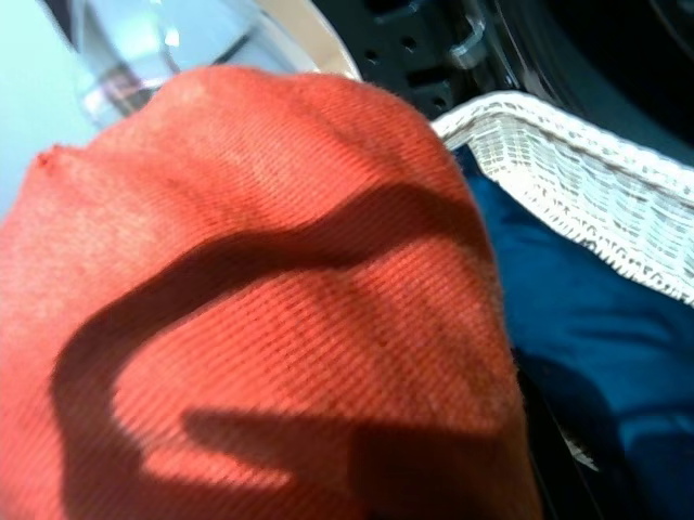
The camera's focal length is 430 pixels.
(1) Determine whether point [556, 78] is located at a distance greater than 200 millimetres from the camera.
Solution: Yes.
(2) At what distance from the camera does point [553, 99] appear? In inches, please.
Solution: It's roughly 10.7 inches from the lens.
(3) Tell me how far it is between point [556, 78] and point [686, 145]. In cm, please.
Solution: They're about 8.3 centimetres apart.
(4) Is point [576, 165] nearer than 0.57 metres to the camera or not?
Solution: Yes.
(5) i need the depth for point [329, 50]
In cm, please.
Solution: Roughly 30.8 centimetres from the viewpoint.
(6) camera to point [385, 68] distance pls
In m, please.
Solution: I'd estimate 0.315 metres.
